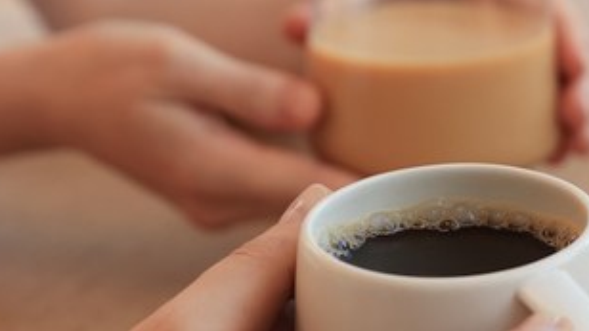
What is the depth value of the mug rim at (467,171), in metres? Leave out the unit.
0.651

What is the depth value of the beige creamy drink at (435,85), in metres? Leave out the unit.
0.886

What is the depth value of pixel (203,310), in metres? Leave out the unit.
0.629

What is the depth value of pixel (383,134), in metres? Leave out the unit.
0.894

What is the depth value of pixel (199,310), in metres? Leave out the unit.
0.628

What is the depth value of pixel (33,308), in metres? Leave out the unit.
0.893

